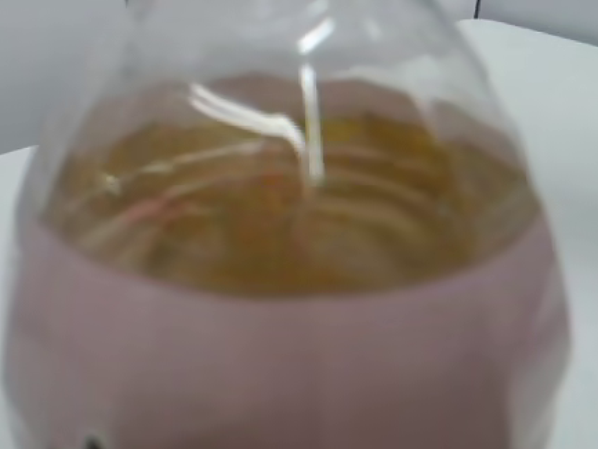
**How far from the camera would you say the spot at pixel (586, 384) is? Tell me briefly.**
Seen from the camera, the spot at pixel (586, 384) lies at a depth of 27.7cm.

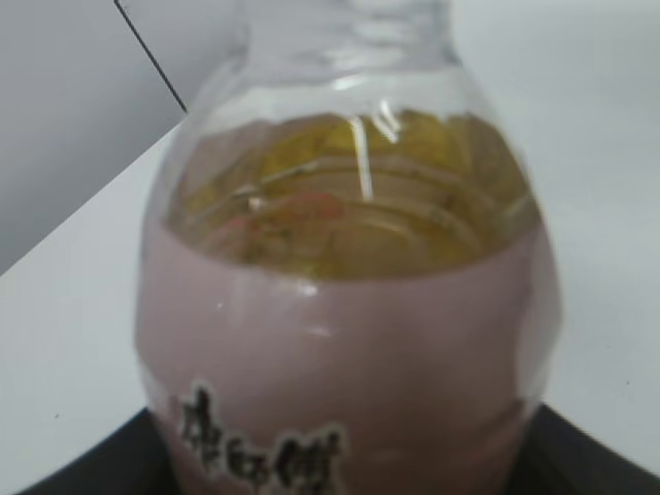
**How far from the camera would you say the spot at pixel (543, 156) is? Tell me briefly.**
Seen from the camera, the spot at pixel (543, 156) lies at a depth of 30.1cm.

